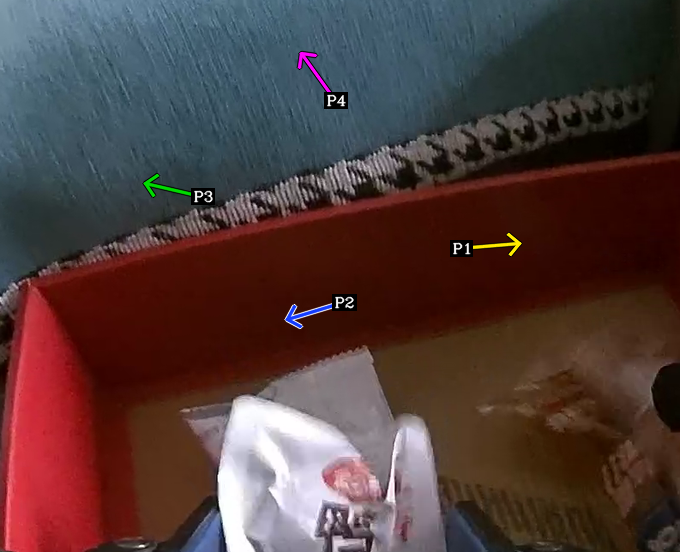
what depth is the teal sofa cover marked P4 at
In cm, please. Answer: 20.8 centimetres
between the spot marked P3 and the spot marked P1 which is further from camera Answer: The spot marked P1
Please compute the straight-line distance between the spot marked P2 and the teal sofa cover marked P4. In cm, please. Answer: 9.9 centimetres
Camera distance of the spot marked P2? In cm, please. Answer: 24.3 centimetres
